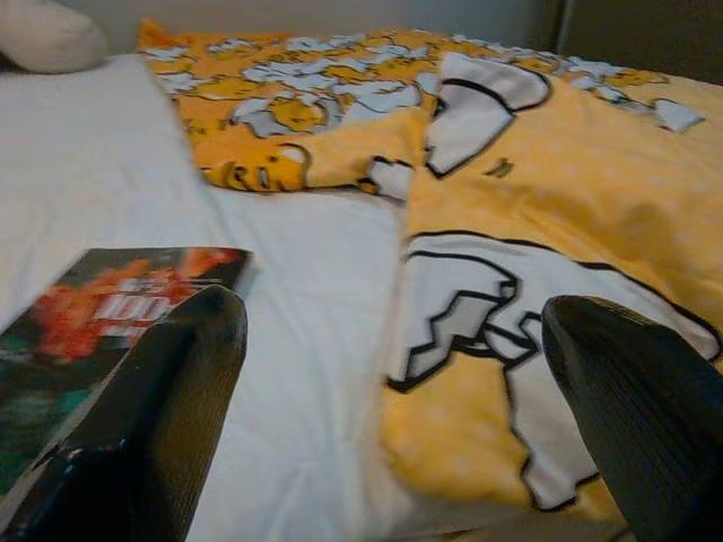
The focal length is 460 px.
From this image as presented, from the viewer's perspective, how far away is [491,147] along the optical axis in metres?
0.409

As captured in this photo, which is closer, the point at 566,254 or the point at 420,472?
the point at 420,472

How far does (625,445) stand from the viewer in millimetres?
75

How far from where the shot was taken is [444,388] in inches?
10.57

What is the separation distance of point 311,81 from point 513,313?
65.5cm

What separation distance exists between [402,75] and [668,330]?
0.844 m

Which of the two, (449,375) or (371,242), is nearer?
(449,375)

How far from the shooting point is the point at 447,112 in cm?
44.8

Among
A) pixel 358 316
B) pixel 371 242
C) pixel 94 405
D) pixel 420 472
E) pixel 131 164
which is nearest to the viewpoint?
pixel 94 405

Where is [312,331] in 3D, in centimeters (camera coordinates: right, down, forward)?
(-3.4, 4.3, 31.3)

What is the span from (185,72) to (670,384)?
1.003 meters

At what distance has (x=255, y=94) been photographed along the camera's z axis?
0.756 m

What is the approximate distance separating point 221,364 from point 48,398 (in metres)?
0.241

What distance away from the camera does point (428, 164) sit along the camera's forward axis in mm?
427

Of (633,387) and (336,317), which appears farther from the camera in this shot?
(336,317)

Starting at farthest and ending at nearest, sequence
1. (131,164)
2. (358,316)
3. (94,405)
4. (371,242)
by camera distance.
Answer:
(131,164)
(371,242)
(358,316)
(94,405)

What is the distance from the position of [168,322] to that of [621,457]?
0.260ft

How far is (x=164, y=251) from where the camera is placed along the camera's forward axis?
37.0 centimetres

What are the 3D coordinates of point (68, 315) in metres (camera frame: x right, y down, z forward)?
(-0.203, 0.032, 0.316)

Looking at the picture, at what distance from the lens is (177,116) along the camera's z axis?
2.286 feet

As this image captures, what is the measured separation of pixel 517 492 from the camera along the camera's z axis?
254mm

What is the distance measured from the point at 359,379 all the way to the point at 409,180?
0.216m

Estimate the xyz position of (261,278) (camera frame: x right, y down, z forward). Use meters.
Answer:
(-0.078, 0.008, 0.357)
